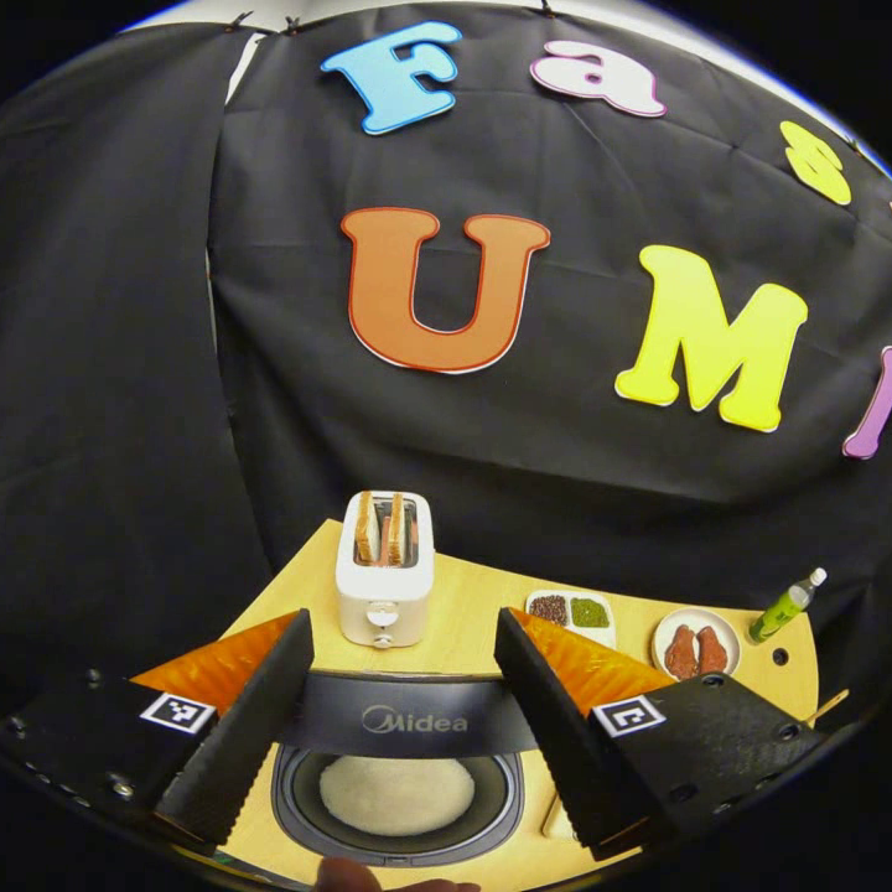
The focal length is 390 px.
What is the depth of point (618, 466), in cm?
58.9
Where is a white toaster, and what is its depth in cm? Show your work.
Location: (380, 584)
Edge pixels: (335, 569), (434, 569)
Apparent size = 434 - 335 = 99 px
True size: about 11.0 cm
Depth = focal length * true size / apparent size = 390 * 11.0 / 99 = 43.3 cm
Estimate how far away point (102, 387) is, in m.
0.456
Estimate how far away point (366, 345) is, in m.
0.605
